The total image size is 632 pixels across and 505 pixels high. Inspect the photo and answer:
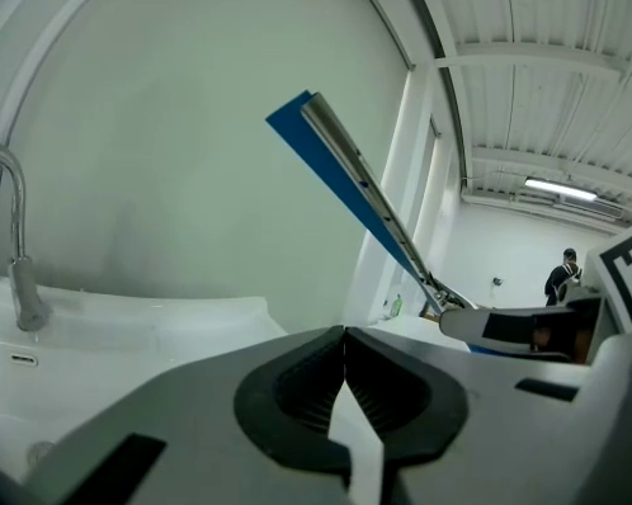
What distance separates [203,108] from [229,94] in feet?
0.302

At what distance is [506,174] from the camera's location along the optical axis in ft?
7.289

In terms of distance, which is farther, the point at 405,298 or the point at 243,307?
the point at 405,298

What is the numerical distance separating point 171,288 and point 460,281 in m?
4.561

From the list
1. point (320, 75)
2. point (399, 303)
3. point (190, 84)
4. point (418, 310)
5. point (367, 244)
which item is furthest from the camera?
point (418, 310)

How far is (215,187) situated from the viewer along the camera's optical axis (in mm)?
542

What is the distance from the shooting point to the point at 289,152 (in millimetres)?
674

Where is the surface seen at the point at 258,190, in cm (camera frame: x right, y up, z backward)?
(-20.6, 21.2, -64.5)

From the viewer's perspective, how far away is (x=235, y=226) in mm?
632

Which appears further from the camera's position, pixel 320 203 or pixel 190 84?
pixel 320 203

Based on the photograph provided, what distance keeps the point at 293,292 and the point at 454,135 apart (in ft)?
8.743

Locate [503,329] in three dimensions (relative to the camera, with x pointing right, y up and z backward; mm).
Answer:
(126, -58, -93)

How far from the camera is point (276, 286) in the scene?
0.839 meters

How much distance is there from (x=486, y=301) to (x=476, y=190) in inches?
95.56

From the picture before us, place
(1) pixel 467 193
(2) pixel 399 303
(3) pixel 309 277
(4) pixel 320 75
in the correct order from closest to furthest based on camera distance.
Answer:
(4) pixel 320 75, (3) pixel 309 277, (2) pixel 399 303, (1) pixel 467 193

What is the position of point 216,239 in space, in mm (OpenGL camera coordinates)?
(-324, 39, -599)

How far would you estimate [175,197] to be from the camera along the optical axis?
47.5cm

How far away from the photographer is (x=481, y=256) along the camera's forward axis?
3162 mm

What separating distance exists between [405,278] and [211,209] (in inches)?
80.03

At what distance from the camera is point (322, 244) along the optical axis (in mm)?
966

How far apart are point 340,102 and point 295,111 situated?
0.955 m

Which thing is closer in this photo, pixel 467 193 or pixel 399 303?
pixel 399 303

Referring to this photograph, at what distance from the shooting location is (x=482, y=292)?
311.4 centimetres
